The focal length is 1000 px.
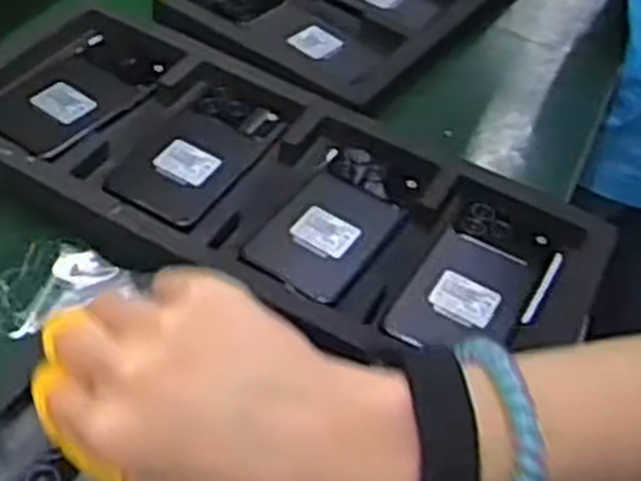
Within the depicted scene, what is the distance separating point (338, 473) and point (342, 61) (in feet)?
1.940

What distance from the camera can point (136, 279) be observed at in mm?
668

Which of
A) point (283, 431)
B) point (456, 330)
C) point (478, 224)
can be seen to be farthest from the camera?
point (478, 224)

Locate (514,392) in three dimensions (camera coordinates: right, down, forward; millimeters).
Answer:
(64, 50, 348)

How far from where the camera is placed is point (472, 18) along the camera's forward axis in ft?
3.217

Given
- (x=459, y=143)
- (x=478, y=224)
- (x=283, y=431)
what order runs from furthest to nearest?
1. (x=459, y=143)
2. (x=478, y=224)
3. (x=283, y=431)

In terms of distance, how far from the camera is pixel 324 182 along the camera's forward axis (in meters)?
0.757

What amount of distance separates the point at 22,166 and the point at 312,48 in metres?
0.308

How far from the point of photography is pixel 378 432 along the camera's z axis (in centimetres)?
33.2

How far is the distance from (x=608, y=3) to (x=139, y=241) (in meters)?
0.660

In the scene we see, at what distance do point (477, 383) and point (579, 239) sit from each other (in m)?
0.442

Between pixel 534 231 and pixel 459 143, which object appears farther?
pixel 459 143

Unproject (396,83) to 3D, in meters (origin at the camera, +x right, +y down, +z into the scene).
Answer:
(0.066, -0.137, 0.868)

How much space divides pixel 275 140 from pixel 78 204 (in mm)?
173

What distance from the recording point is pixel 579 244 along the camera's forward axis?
771mm

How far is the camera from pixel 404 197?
76.6 cm

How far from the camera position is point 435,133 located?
0.853 metres

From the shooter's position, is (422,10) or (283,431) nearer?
(283,431)

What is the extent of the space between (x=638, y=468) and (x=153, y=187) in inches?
16.56

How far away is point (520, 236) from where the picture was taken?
2.514 feet

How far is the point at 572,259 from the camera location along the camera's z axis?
762 millimetres

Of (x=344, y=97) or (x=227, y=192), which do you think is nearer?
(x=227, y=192)

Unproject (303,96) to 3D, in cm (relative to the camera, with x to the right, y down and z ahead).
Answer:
(-1.3, -11.7, 80.4)
